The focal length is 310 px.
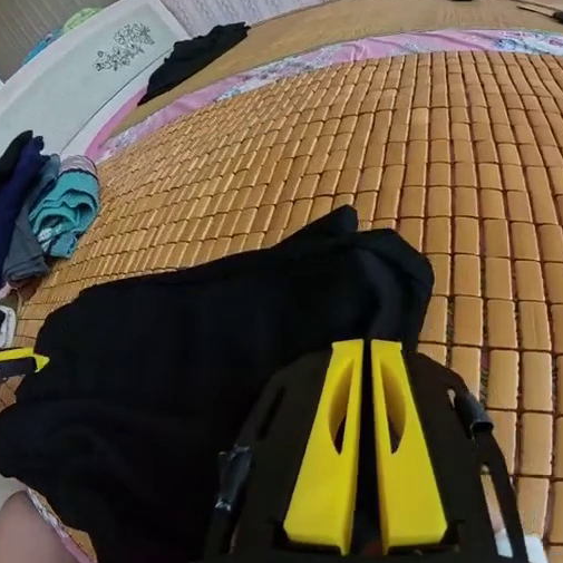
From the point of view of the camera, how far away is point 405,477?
2.22 inches

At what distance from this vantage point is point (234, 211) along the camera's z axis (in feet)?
1.311

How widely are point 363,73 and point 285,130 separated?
0.644 feet

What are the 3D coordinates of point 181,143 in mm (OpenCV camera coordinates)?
(-226, -299, 658)

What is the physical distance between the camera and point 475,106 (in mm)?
323

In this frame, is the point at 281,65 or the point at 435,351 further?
the point at 281,65

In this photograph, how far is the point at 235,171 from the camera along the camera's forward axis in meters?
0.462

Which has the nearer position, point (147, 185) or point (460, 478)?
point (460, 478)

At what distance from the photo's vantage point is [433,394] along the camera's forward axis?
0.078m

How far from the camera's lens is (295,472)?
0.064 metres

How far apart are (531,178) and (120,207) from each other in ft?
2.226

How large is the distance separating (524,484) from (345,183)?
1.038 feet

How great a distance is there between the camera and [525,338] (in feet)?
0.530

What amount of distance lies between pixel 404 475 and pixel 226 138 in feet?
1.923

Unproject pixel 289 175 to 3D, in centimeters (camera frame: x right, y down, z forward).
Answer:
(0.5, -13.1, 38.6)

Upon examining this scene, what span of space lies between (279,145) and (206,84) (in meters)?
0.687

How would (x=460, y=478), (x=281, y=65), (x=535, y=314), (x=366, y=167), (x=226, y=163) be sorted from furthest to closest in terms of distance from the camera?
1. (x=281, y=65)
2. (x=226, y=163)
3. (x=366, y=167)
4. (x=535, y=314)
5. (x=460, y=478)

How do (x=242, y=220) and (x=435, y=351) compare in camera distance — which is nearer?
(x=435, y=351)

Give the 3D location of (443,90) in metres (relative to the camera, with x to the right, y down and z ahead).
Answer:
(0.204, -0.281, 0.366)

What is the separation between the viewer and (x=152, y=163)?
26.45 inches

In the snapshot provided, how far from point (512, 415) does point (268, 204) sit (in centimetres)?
32.7

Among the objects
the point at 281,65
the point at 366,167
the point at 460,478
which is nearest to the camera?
the point at 460,478

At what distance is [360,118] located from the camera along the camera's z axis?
15.58 inches
